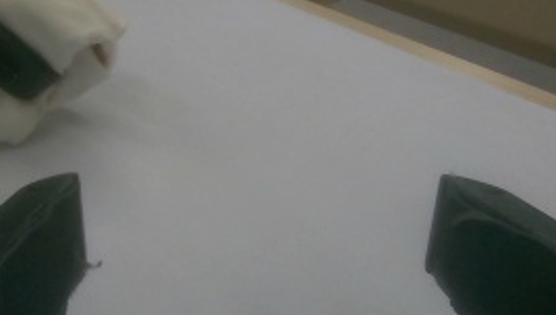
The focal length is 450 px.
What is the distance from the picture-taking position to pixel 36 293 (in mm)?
67

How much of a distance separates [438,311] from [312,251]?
5.9 centimetres

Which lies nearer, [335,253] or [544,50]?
[335,253]

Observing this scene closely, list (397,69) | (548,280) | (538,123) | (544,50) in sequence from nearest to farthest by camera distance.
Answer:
1. (548,280)
2. (538,123)
3. (397,69)
4. (544,50)

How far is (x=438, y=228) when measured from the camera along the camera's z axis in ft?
0.312

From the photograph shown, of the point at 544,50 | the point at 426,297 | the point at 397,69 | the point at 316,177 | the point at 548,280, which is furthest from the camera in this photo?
the point at 544,50

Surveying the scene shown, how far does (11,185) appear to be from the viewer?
202 mm

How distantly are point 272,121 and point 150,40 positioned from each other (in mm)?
137

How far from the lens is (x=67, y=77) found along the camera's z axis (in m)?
0.218

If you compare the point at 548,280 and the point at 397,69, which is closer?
the point at 548,280

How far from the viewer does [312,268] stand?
20.7 centimetres

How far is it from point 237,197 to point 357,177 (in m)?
0.077

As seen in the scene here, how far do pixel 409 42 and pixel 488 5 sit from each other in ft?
3.917

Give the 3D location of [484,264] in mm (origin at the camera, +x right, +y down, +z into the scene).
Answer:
(36, 19, 84)

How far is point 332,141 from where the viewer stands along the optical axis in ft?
0.964

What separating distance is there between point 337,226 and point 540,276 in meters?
0.159

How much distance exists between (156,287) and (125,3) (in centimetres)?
31.7

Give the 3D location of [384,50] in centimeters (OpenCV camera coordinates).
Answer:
(9.6, -9.8, 43.6)

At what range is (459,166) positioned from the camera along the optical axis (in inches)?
11.86

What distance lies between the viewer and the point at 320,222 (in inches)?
9.13

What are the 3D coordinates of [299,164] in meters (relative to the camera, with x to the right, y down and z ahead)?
(0.012, 0.004, 0.267)

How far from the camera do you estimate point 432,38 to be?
1.677 meters
